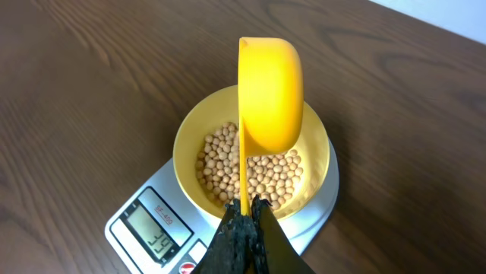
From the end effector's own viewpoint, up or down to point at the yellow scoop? up
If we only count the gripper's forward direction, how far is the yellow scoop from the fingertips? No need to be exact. 3 centimeters
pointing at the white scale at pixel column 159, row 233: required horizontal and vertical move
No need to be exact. left 7 centimeters; down 10 centimeters
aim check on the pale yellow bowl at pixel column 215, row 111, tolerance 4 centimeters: yep
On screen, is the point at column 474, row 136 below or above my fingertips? above
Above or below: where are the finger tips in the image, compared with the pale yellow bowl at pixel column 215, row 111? below
